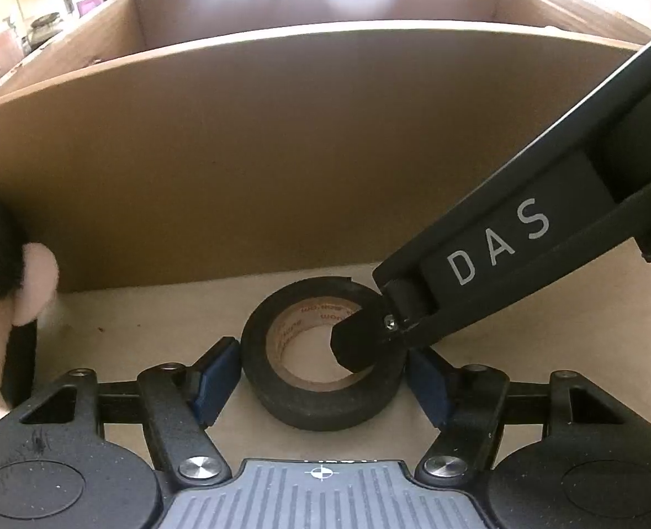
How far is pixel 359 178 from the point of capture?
0.562 feet

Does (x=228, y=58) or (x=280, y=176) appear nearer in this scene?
(x=228, y=58)

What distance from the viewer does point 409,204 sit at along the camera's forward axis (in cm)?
18.6

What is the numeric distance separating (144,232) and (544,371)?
19.2 centimetres

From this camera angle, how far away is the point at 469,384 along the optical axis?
0.100 meters

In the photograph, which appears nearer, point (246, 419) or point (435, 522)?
point (435, 522)

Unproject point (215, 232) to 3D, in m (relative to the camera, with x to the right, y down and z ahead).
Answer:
(-0.051, -0.015, 0.187)

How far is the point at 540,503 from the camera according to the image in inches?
1.93

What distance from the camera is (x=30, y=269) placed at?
0.138 m

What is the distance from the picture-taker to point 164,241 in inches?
7.37

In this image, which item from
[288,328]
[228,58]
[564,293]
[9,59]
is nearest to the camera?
[228,58]

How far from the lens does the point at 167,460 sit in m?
0.063

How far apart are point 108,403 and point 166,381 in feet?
0.054

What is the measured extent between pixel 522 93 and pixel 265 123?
0.338 ft

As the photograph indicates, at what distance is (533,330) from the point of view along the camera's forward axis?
17.3 cm

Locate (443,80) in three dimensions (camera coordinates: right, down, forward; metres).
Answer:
(0.044, -0.068, 0.139)

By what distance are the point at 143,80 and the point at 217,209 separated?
6.7cm
